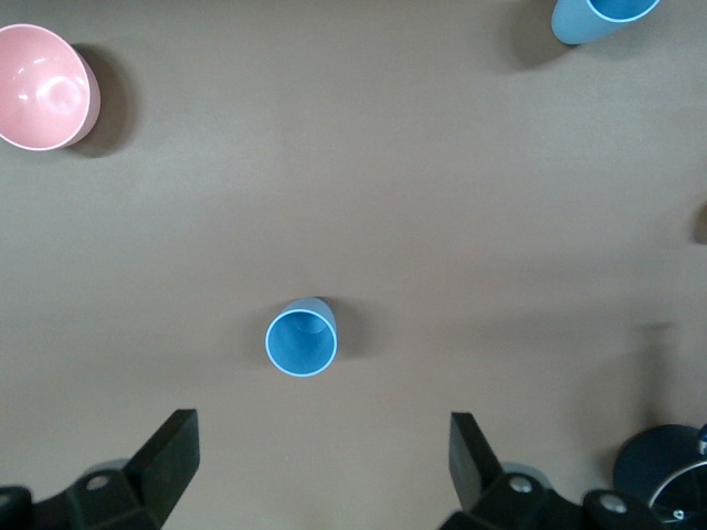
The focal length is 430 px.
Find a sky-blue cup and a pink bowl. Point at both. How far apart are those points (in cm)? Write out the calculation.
Sky-blue cup: pixel (301, 337), depth ≈ 55.4 cm
Pink bowl: pixel (50, 96), depth ≈ 52.8 cm
Gap across the image ≈ 43.4 cm
Depth gap = 55.4 − 52.8 = 2.6 cm
Straight-line distance = √(gap across the image² + depth gap²) = √(43.4² + 2.6²) = 43.5 cm
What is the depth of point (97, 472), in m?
0.108
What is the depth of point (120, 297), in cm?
57.7
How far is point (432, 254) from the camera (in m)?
0.551
